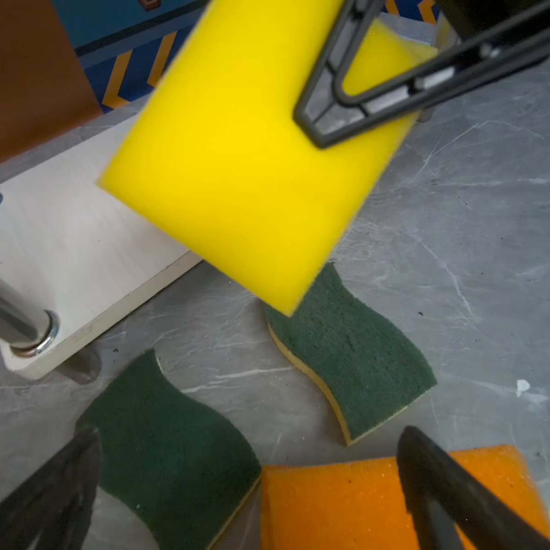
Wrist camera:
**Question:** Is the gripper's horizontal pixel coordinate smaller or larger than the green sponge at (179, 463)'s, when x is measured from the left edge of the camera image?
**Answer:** larger

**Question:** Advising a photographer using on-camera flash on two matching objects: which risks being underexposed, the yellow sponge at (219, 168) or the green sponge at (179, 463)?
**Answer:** the green sponge

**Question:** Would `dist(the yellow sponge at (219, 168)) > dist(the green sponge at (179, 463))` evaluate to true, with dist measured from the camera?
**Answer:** no

